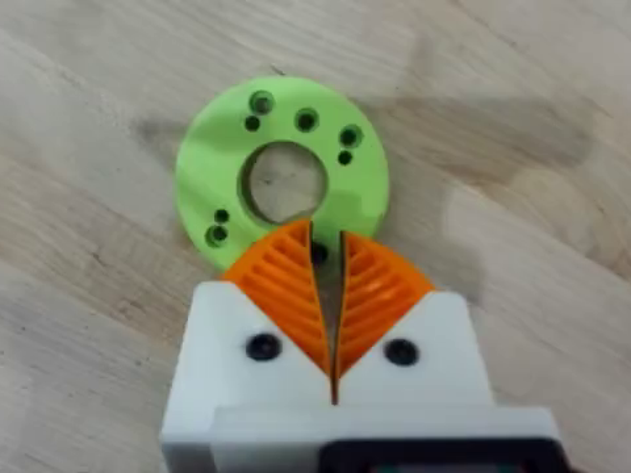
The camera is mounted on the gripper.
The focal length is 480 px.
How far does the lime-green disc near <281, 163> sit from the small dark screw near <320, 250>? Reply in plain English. About 1.8 inches, straight-line.
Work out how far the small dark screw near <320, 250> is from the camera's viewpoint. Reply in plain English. Depth: 8.2 inches.
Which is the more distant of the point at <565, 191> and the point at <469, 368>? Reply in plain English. The point at <565, 191> is further.
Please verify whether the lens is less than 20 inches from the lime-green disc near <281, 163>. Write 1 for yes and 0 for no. 1
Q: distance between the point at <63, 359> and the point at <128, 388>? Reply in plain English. Around 1.3 inches, point to point.
